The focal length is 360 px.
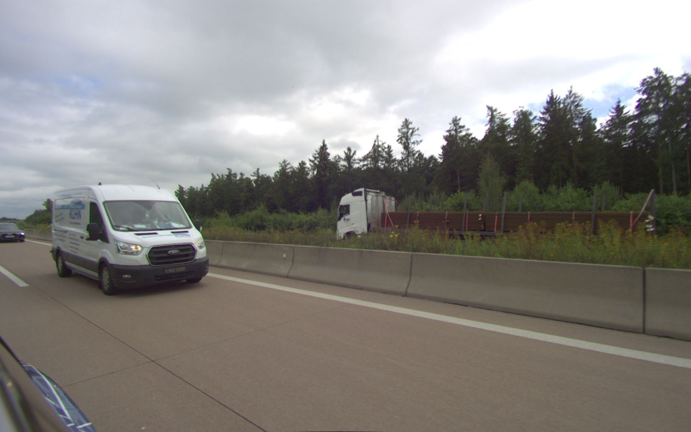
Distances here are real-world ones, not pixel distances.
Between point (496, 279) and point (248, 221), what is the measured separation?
248 ft

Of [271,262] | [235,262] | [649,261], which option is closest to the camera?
[649,261]

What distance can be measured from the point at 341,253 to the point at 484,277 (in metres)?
3.24

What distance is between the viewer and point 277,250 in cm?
979

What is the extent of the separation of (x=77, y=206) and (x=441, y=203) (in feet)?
50.4

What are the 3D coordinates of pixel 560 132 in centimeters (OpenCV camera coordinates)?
(3992, -1451, 6507)

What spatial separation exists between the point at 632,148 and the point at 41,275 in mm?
80916

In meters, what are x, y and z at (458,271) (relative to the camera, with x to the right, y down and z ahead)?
(2.11, 0.98, 6.39)

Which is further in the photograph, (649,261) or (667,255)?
(667,255)

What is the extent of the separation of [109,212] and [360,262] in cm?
917

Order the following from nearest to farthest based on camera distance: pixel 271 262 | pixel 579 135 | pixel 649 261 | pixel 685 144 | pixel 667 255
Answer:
1. pixel 649 261
2. pixel 667 255
3. pixel 271 262
4. pixel 685 144
5. pixel 579 135

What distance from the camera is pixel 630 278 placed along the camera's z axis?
480 centimetres

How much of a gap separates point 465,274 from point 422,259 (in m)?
0.88

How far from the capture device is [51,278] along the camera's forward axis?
9.66m

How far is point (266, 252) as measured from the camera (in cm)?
1003

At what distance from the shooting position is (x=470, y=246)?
737 centimetres

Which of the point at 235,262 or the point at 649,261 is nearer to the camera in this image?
the point at 649,261

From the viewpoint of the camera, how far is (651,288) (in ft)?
15.3

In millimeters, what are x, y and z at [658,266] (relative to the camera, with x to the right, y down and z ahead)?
(4118, 653, 4649)

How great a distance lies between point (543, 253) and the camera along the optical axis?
6419 millimetres

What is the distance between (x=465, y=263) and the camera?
629cm

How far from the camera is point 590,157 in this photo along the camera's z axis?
64.1 metres

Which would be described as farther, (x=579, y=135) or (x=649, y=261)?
(x=579, y=135)
